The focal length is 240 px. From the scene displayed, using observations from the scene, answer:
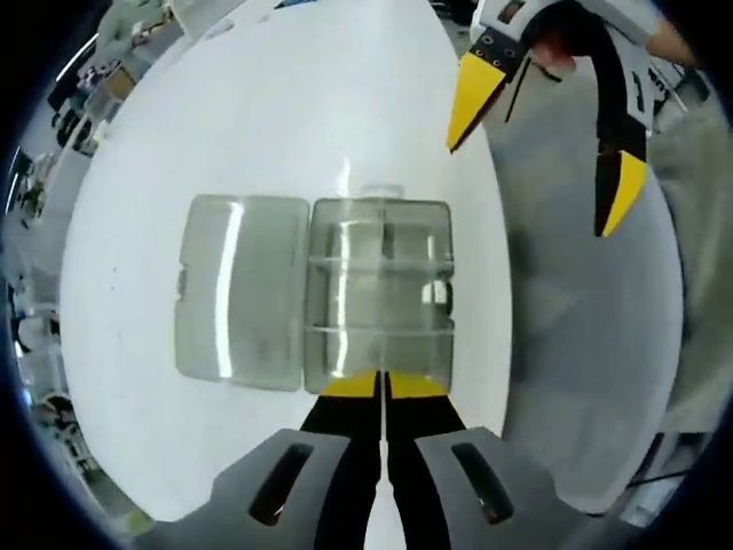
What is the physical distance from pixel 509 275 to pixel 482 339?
74 mm

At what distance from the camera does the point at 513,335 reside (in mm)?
243

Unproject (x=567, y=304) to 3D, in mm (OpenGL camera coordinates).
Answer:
(203, -40, -199)

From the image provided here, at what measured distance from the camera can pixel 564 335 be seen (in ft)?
0.637

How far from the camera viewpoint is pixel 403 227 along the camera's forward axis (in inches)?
9.50

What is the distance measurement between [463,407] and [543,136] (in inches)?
12.22

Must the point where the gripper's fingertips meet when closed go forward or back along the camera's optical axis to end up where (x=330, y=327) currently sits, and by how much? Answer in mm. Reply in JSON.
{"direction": "forward", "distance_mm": 100}

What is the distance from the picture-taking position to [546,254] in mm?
226

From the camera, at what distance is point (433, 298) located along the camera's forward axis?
0.230 m

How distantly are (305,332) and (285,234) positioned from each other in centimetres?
8.7

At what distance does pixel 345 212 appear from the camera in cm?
22.0

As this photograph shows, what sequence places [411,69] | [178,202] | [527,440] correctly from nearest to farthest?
[527,440] → [178,202] → [411,69]

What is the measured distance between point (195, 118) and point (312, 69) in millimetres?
234

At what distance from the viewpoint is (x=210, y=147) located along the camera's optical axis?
27.2 cm

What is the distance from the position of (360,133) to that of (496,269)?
22.5 centimetres

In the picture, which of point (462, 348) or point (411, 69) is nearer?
point (462, 348)

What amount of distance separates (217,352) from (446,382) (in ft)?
0.646

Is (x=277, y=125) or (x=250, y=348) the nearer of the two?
(x=250, y=348)

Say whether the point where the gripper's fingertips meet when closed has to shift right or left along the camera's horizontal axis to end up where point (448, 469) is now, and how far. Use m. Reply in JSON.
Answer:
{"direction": "right", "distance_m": 0.020}

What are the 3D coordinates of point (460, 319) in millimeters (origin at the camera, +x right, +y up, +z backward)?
(83, -52, -228)

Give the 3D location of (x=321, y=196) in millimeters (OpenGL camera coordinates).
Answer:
(-60, 76, -252)

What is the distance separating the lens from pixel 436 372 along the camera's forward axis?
0.707 ft

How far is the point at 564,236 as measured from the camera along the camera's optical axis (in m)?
0.207

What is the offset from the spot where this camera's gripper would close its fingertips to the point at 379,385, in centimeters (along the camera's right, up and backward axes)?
(0.4, 0.0, 2.9)

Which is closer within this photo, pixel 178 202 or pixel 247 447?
pixel 247 447

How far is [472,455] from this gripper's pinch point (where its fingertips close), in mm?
81

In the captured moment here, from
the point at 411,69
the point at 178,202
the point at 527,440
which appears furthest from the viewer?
the point at 411,69
